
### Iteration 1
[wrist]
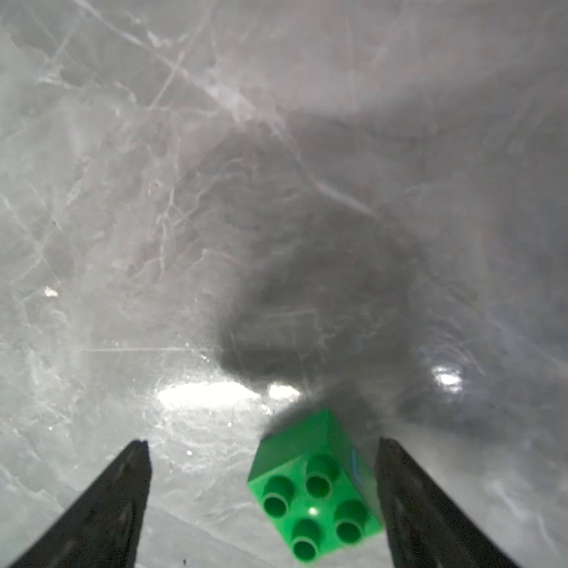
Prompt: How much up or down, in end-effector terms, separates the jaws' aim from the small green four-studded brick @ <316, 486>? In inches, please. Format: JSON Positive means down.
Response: {"down_in": 0.3}


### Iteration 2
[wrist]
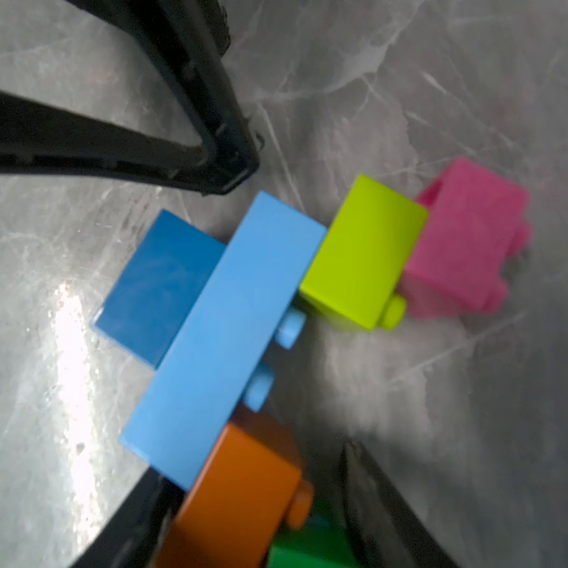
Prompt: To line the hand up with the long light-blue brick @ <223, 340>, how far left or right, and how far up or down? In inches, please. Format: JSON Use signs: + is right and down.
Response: {"right_in": -0.3, "down_in": -1.7}

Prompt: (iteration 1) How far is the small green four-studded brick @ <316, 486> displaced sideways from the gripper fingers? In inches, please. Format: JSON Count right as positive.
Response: {"right_in": 0.7}

